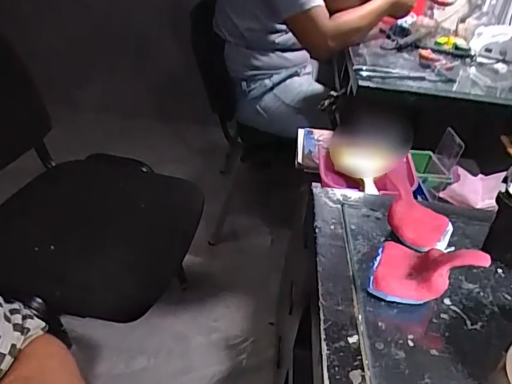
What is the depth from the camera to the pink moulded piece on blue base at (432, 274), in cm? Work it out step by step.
Edge pixels: (377, 251), (491, 263)
Actual size across the line of sight ≈ 9.8 cm
Size in pixels = sqrt((491 - 377)^2 + (263 - 251)^2) = 115 px
Focal length ≈ 430 px
Depth = focal length * actual size / size in pixels = 430 * 9.8 / 115 = 36.6 cm
